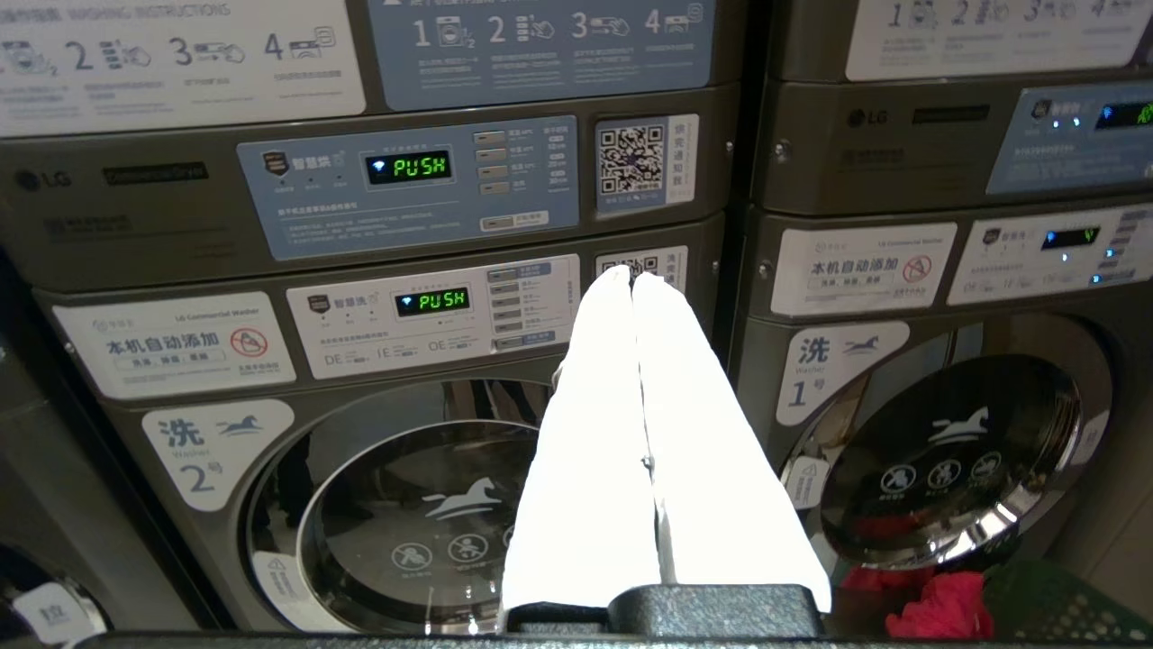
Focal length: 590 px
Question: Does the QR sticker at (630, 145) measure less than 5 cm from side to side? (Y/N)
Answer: N.

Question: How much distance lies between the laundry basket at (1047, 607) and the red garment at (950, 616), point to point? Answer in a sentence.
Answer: Taking depth into account, the laundry basket at (1047, 607) and the red garment at (950, 616) are 24 cm apart.

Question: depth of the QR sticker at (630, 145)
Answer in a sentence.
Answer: The distance from the camera to the QR sticker at (630, 145) is 55 cm.

